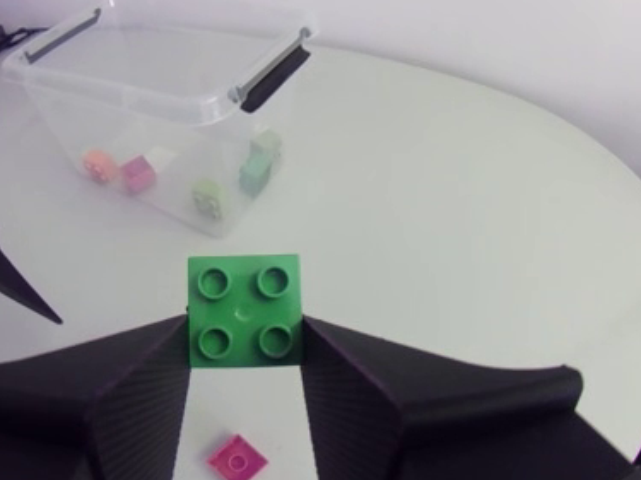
The surface at (245, 392) or the surface at (375, 76), which one's closer? Format: JSON
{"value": "surface at (245, 392)"}

The green brick seen at (243, 310) or the surface at (370, 354), which one's closer? Format: JSON
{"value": "surface at (370, 354)"}

The surface at (356, 151) or the surface at (334, 320), which one's closer? Format: JSON
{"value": "surface at (334, 320)"}

The surface at (188, 357) or the surface at (28, 212), which one's closer? Format: JSON
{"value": "surface at (188, 357)"}

